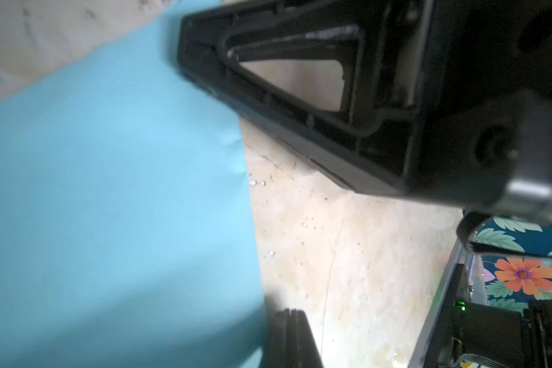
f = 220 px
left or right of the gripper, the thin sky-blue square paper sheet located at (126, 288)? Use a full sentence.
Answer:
To center on the thin sky-blue square paper sheet located at (126, 288), the arm must translate left.
